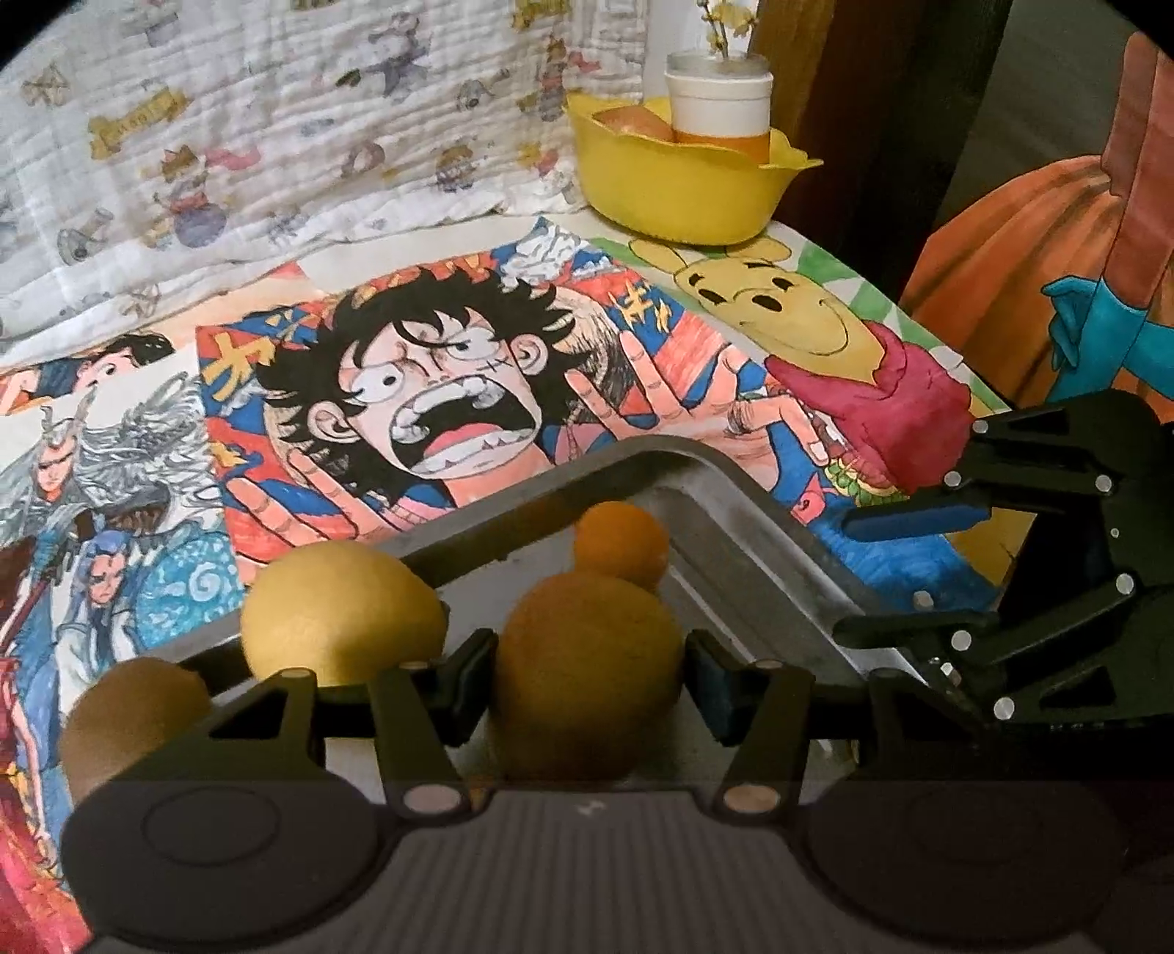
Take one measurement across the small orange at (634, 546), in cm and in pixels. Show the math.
Real span ≈ 3.5 cm
Edge pixels: (575, 527), (668, 557)
Apparent span = √((668 − 575)² + (557 − 527)²) = 98 px
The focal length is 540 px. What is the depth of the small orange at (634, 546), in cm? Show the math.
Depth = focal length × real span ÷ apparent span = 540 × 3.5 ÷ 98 = 19.3 cm
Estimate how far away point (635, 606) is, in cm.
14.3
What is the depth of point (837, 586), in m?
0.20
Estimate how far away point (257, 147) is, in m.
0.25
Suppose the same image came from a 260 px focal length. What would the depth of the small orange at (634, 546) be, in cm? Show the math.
Depth = focal length × real span ÷ apparent span = 260 × 3.5 ÷ 98 = 9.3 cm
